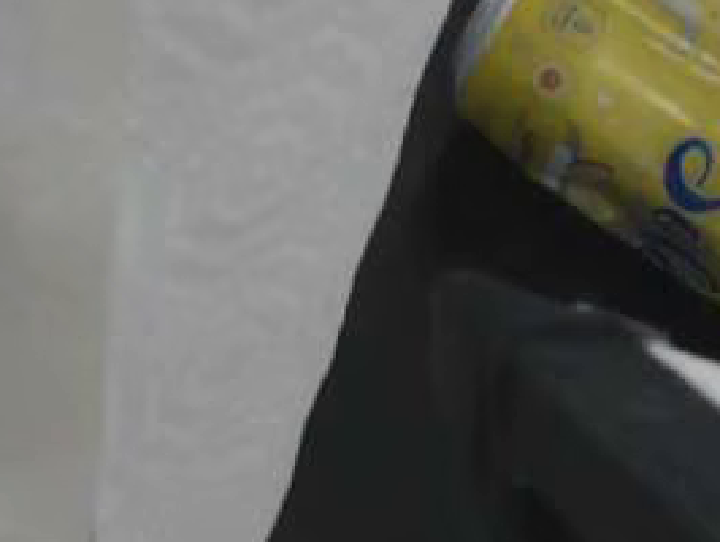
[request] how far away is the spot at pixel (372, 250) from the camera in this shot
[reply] roughly 42.8 cm
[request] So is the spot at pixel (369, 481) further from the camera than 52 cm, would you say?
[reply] no
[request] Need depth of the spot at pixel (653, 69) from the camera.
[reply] roughly 41.9 cm
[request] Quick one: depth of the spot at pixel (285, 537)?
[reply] roughly 36.8 cm
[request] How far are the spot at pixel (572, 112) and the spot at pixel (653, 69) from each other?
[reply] roughly 2.1 cm
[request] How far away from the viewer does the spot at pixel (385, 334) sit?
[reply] roughly 41.1 cm
